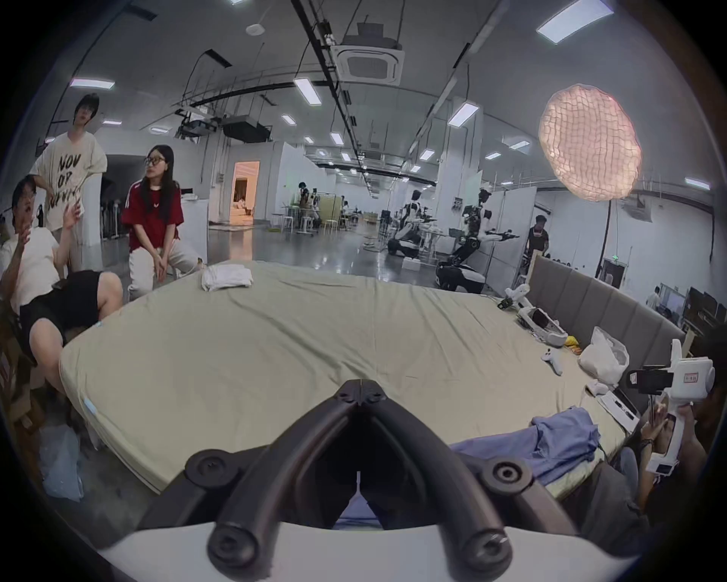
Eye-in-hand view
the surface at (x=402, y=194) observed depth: 6.708 m
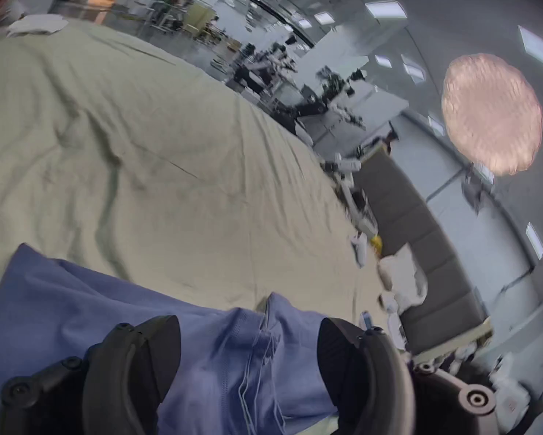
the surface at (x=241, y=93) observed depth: 2.987 m
